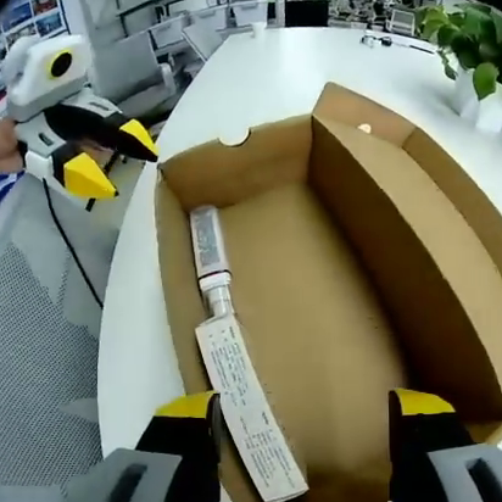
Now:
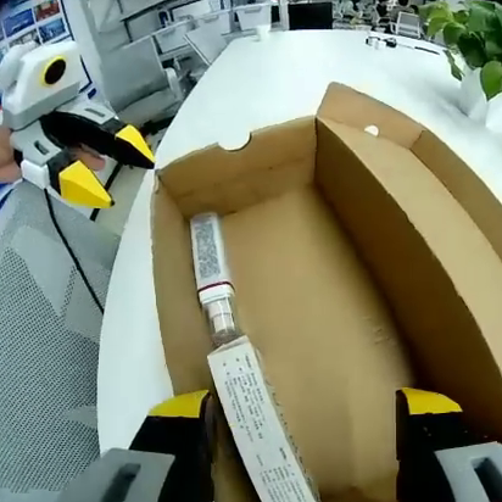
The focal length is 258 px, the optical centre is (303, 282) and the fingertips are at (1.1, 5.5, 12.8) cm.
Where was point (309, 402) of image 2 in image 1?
[300, 385]
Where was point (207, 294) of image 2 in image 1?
[208, 281]
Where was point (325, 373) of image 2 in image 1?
[317, 358]
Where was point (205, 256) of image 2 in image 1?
[205, 246]
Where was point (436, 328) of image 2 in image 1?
[427, 317]
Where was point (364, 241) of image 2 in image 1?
[357, 235]
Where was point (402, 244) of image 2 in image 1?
[394, 237]
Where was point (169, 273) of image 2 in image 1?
[173, 261]
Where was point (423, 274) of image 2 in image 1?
[414, 267]
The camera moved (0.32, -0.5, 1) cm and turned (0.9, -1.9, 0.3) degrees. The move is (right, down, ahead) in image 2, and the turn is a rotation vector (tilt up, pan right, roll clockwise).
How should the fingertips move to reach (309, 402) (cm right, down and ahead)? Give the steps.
Match in image 1: (300, 385)
Lens distortion: too large to triangulate
Depth ≈ 17.8 cm
Right of the camera ≈ 0.5 cm
Down from the camera ≈ 9.0 cm
From the fingertips = (right, down, depth) − fingertips = (0.5, 9.0, 17.8) − (1.1, 5.5, 12.8) = (-0.6, 3.5, 5.0) cm
Between the fingers? no
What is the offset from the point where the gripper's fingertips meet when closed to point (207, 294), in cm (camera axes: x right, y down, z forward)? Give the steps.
Match in image 1: (208, 281)
Lens distortion: too large to triangulate
Depth ≈ 19.4 cm
Right of the camera ≈ -7.5 cm
Down from the camera ≈ 0.9 cm
From the fingertips = (right, down, depth) − fingertips = (-7.5, 0.9, 19.4) − (1.1, 5.5, 12.8) = (-8.6, -4.6, 6.6) cm
Between the fingers? no
